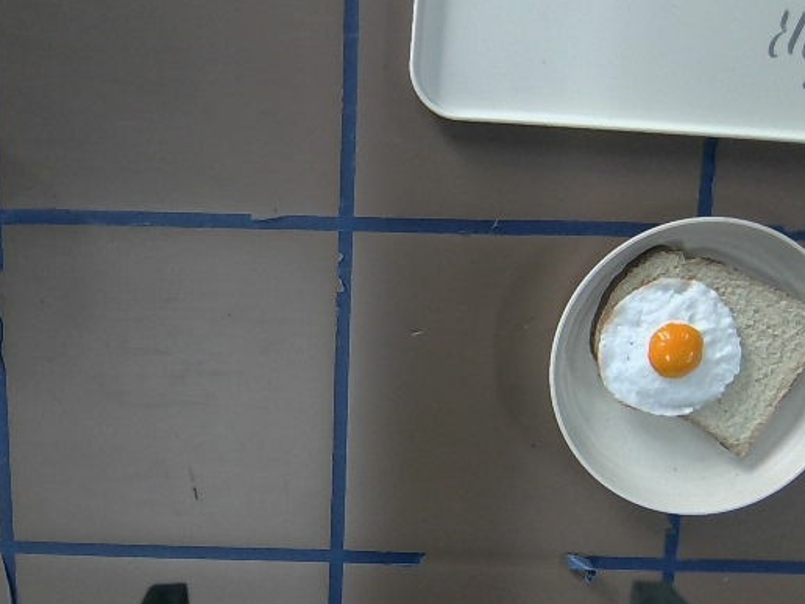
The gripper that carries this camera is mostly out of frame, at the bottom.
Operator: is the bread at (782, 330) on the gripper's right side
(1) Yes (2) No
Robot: 1
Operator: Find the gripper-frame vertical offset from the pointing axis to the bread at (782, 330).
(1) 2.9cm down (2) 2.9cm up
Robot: 2
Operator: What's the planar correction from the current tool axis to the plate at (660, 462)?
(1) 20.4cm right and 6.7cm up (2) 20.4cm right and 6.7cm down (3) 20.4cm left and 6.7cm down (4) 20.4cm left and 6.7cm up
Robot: 2
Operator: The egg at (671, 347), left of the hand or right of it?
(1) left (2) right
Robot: 2
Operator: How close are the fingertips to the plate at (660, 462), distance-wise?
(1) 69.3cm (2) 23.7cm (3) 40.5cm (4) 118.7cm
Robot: 3
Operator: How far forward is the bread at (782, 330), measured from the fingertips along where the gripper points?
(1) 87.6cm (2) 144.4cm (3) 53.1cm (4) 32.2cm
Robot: 4
